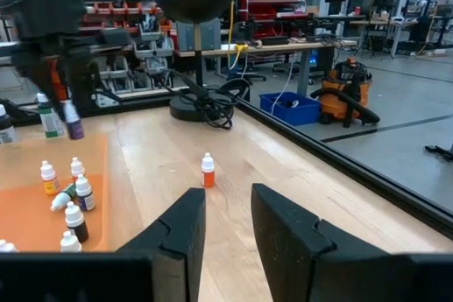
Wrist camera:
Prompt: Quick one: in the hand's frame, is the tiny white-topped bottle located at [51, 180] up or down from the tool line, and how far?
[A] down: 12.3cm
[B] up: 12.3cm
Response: A

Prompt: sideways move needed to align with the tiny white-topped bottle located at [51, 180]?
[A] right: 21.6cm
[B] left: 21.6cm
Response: B

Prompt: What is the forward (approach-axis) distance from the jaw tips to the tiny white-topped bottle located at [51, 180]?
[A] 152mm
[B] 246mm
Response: B

